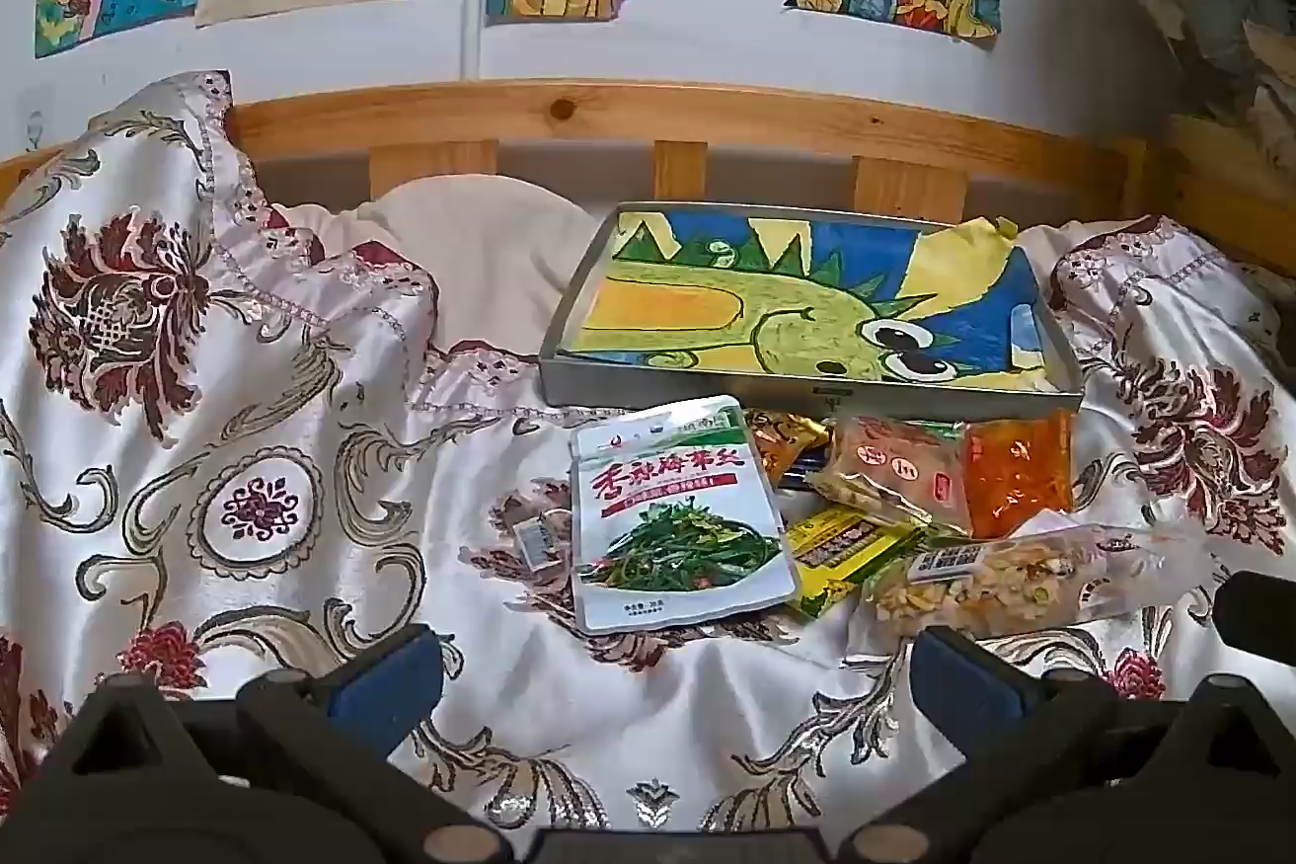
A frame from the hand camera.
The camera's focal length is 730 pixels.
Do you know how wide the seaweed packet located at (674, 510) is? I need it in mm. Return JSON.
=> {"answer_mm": 93}
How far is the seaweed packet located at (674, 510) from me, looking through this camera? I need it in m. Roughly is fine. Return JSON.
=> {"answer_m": 0.34}
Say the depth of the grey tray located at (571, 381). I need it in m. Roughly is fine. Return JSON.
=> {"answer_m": 0.45}
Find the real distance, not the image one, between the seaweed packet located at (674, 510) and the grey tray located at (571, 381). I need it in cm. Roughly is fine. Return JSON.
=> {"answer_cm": 15}
